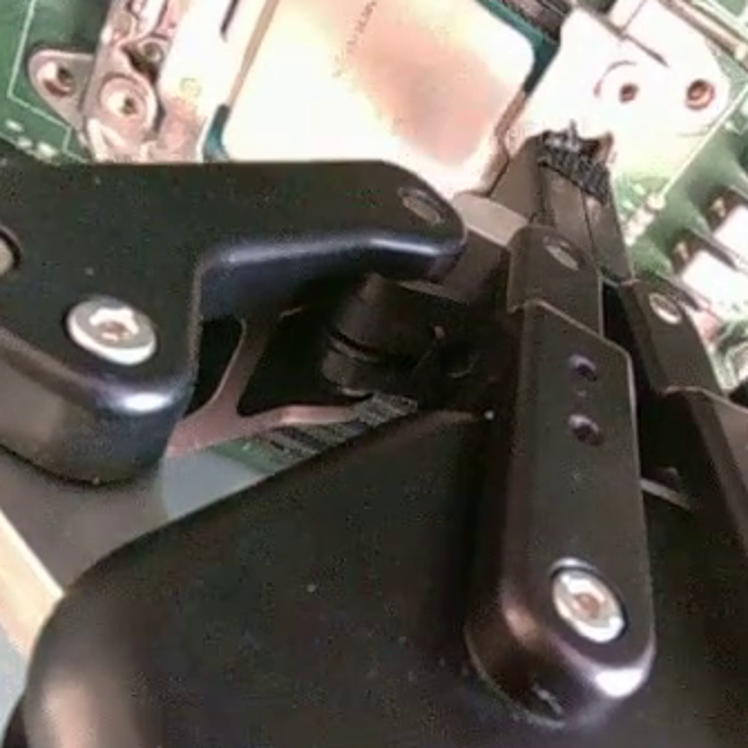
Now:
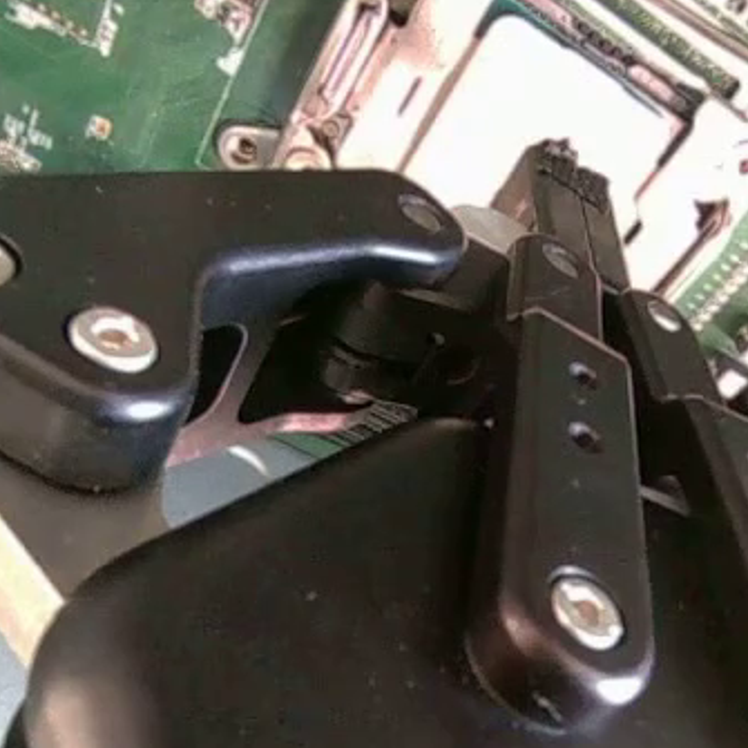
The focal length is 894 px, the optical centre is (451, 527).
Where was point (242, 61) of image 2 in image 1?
out of view
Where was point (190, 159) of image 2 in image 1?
[2, 91]
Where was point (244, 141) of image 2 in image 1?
[61, 70]
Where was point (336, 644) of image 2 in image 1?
on the gripper
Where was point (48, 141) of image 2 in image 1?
out of view
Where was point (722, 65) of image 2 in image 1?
out of view
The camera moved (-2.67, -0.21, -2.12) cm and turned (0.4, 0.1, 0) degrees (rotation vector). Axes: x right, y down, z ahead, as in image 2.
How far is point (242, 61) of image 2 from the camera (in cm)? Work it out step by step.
Same point in image 1: out of view, so can't triangulate
Estimated depth ≈ 16.2 cm
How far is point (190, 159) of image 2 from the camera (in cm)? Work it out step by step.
Same point in image 1: (2, 91)
Lens distortion: too large to triangulate
Estimated depth ≈ 17.5 cm
